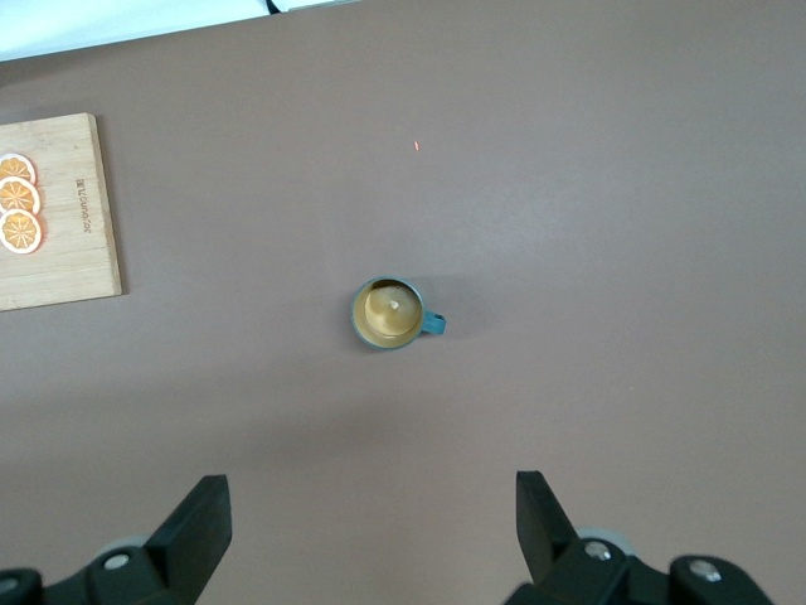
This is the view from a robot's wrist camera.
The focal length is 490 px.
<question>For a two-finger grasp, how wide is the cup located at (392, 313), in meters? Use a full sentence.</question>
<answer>The width across the cup located at (392, 313) works out to 0.092 meters.</answer>
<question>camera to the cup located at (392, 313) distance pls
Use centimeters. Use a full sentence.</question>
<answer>The range from the camera to the cup located at (392, 313) is 62.1 centimeters.</answer>
